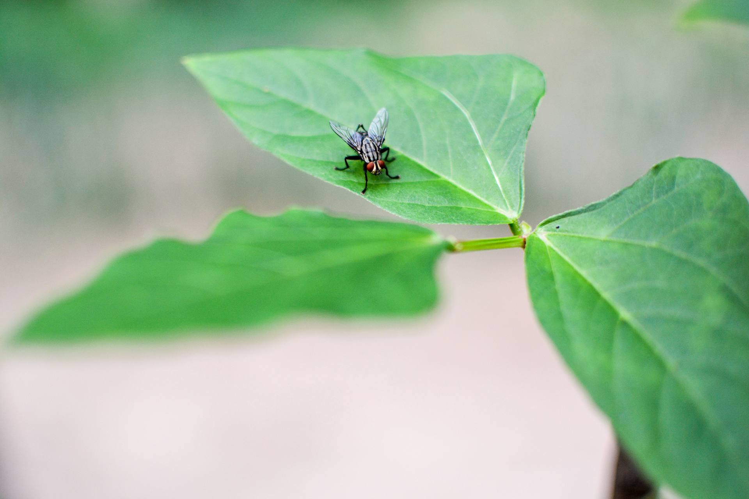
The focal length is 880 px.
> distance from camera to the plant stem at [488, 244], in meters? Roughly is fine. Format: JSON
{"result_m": 0.15}
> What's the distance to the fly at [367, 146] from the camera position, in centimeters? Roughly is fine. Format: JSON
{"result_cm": 17}
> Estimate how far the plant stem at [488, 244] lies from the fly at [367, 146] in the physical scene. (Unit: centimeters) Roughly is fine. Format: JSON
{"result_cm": 4}
